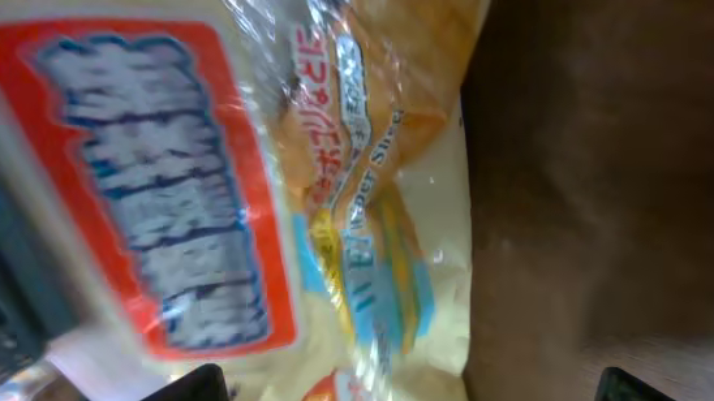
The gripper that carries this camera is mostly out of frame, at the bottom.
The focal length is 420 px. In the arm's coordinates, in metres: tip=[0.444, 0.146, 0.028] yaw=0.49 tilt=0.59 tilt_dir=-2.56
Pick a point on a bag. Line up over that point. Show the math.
Bag: at (348, 235)
Where the gripper would land: (475, 311)
Error right in the picture: about -0.023 m
Error up in the picture: about 0.029 m
Picture right, in the arm's axes = (cos(yaw), sin(yaw)) = (cos(0.49), sin(0.49)) = (0.882, 0.471)
Picture up, in the arm's axes = (-sin(yaw), cos(yaw)) = (-0.471, 0.882)
Move = error right * picture right + error up * picture up = -0.023 * (0.882, 0.471) + 0.029 * (-0.471, 0.882) = (-0.034, 0.015) m
Target = tip + move = (0.444, 0.146) + (-0.034, 0.015) = (0.410, 0.161) m
Length of the move = sqrt((-0.034)^2 + 0.015^2) = 0.037 m
Lined up already (within 0.02 m)? 0.037 >= 0.02, so no
